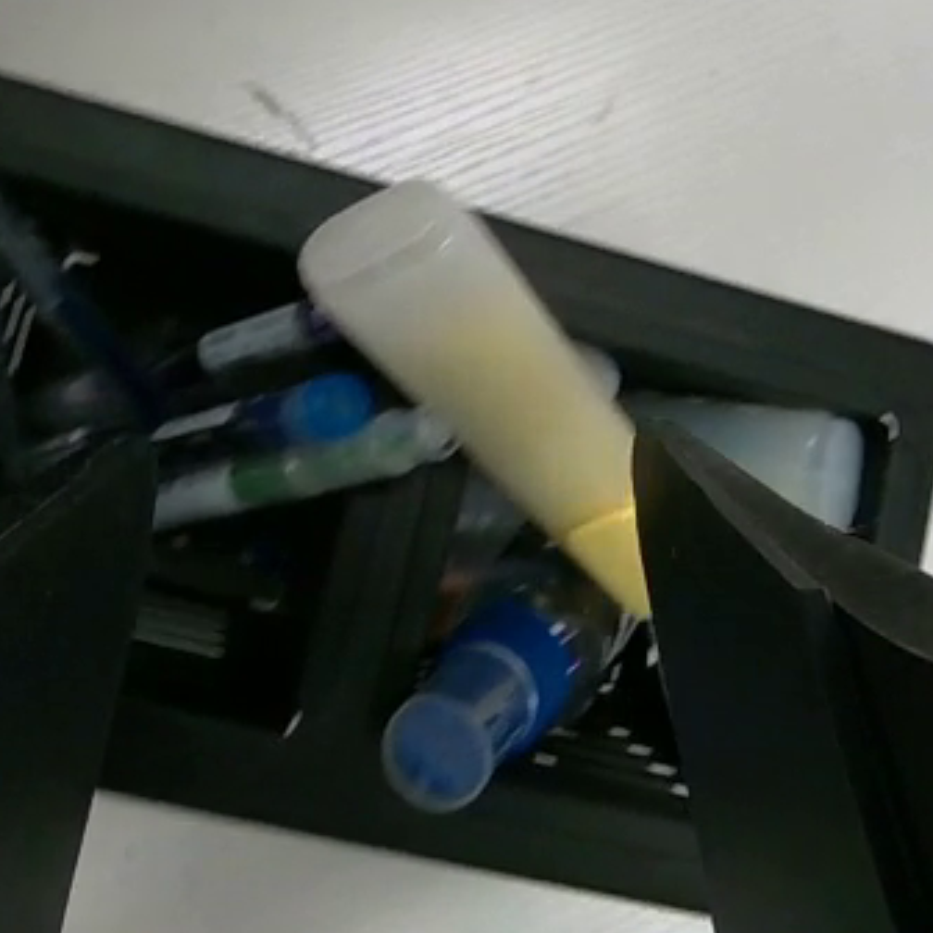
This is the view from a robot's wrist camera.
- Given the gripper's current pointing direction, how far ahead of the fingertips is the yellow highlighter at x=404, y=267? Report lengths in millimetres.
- That'd be 14 millimetres.
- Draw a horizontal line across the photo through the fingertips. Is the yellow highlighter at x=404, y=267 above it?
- Yes.
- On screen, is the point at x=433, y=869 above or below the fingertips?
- The point at x=433, y=869 appears below the fingertips in the picture.
